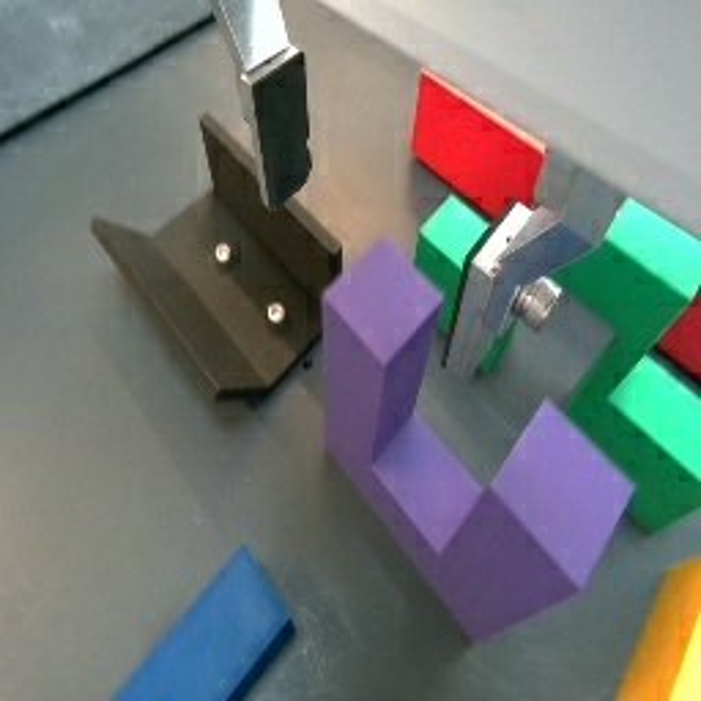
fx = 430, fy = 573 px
depth check: the spot at (99,518) vs the spot at (628,245), which is farther Answer: The spot at (99,518).
How much distance separates the camera from the spot at (595,258)? Answer: 16.6 centimeters.
Guess how far the spot at (592,297) is from the lens. Answer: 17.5 centimeters.
depth of the spot at (135,384) Answer: 24.2 centimeters.
depth of the spot at (53,45) relative to the spot at (494,581), how much more Answer: 18.9 centimeters.
